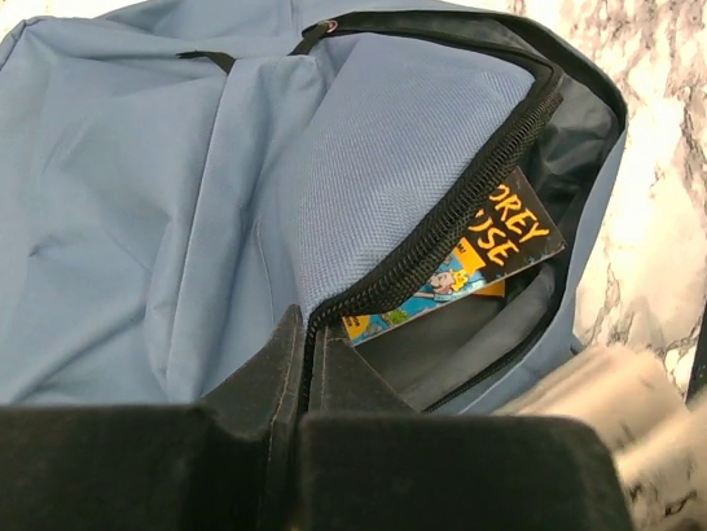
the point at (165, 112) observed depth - 287 mm
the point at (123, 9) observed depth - 347 mm
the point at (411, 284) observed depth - 152 mm
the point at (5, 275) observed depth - 295 mm
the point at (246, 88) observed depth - 285 mm
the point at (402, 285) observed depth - 150 mm
